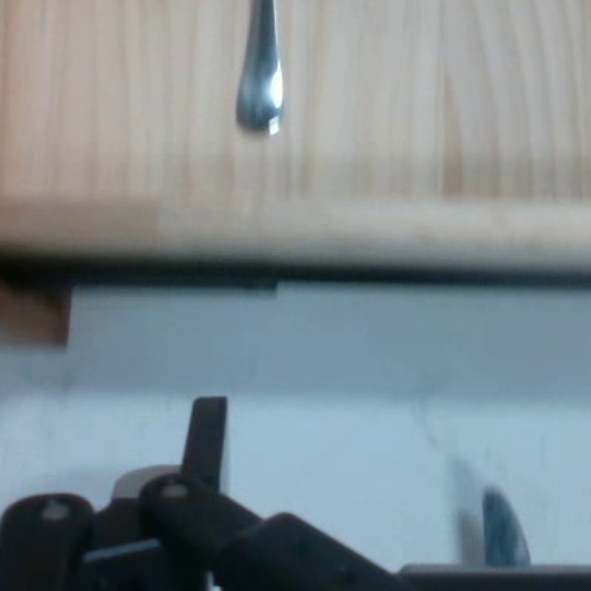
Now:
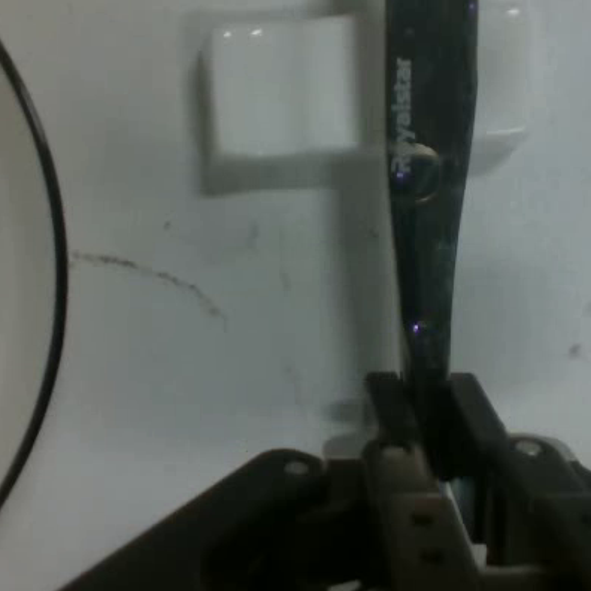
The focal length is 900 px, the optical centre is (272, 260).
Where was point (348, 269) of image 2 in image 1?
out of view
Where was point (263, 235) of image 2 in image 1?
out of view
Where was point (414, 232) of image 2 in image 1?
out of view
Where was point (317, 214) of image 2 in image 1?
out of view
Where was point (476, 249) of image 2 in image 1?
out of view
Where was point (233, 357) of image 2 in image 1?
out of view
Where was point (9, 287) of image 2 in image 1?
out of view
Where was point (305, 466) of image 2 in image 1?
on the gripper
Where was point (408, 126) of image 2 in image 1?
out of view
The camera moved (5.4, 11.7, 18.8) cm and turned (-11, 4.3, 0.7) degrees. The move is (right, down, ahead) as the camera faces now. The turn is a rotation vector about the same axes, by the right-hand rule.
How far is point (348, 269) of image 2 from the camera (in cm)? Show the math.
Same point in image 1: out of view, so can't triangulate
Depth ≈ 21.2 cm
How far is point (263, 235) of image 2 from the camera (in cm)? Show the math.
Same point in image 1: out of view, so can't triangulate
Depth ≈ 21.2 cm
